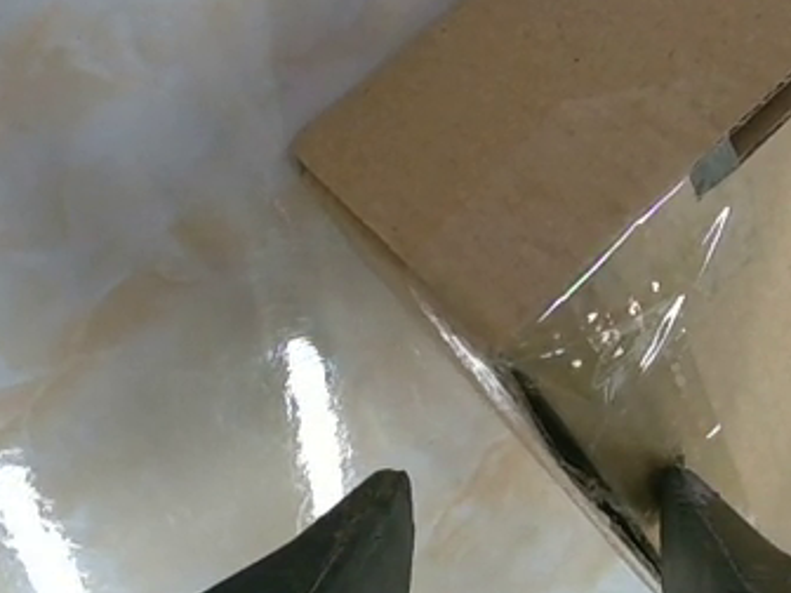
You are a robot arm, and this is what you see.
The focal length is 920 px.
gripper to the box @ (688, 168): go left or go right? Right.
